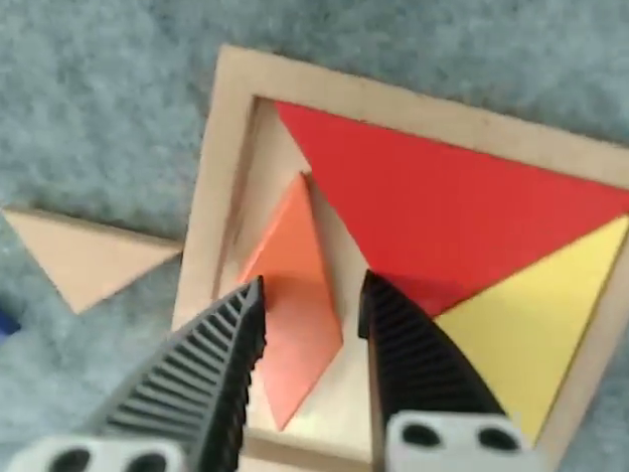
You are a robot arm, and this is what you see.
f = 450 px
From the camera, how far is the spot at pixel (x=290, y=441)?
It's about 15.0 cm away.
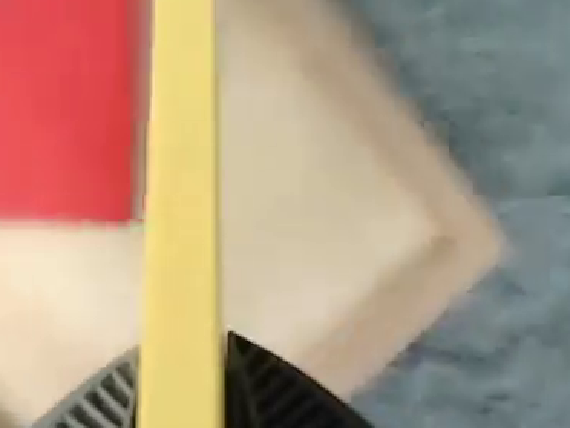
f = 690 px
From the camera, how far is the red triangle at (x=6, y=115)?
It's about 13.8 cm away.
